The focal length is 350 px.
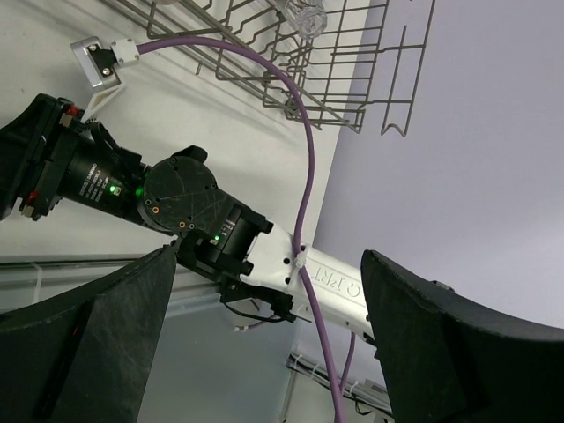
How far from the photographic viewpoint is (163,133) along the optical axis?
46.1 cm

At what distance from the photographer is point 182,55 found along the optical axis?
45.8cm

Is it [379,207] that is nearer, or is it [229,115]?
[229,115]

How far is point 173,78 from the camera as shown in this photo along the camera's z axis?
0.454 m

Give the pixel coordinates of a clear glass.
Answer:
(300, 11)

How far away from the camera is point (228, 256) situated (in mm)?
323

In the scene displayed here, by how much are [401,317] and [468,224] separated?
0.759 m

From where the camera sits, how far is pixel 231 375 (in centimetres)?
72.6

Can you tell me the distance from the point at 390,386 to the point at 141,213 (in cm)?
22.2

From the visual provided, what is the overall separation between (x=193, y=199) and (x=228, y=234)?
0.065 metres

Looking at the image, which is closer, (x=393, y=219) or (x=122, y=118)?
(x=122, y=118)

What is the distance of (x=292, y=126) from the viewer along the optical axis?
0.710 metres

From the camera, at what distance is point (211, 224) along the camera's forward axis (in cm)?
27.2

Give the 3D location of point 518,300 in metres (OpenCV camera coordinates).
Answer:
(0.488, 0.177, 0.699)

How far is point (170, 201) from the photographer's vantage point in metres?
0.258

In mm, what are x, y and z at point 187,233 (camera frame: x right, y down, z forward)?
(-77, 16, 284)

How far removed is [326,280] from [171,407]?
0.441 metres

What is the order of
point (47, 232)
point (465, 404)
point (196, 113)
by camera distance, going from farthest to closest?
point (196, 113) > point (47, 232) > point (465, 404)
